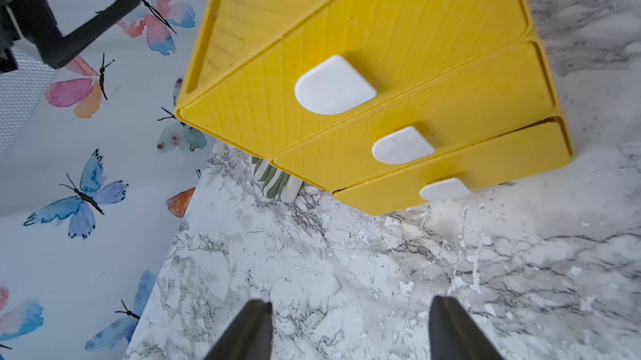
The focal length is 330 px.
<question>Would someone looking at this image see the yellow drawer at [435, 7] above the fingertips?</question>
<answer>Yes.</answer>
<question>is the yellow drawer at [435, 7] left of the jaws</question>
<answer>No.</answer>
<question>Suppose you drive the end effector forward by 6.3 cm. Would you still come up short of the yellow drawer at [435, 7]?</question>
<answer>Yes.</answer>
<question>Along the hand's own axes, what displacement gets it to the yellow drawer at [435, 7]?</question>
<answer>Right by 3.7 cm, up by 7.0 cm and forward by 8.0 cm.</answer>
